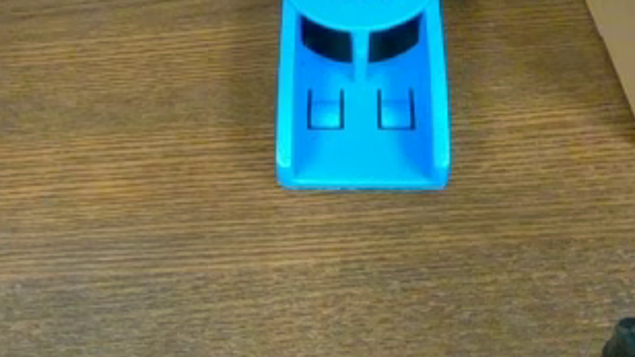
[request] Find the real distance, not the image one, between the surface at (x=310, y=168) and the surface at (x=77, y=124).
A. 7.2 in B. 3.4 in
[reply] B. 3.4 in
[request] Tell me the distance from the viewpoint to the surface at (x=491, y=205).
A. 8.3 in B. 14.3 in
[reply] A. 8.3 in
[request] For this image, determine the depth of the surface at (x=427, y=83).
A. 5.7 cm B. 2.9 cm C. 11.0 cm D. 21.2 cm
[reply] D. 21.2 cm
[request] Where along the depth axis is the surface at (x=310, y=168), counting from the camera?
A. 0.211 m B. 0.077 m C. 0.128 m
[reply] A. 0.211 m
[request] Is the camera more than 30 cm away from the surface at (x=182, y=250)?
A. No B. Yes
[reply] A. No
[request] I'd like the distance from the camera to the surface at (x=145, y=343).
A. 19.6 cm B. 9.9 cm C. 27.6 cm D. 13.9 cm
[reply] A. 19.6 cm
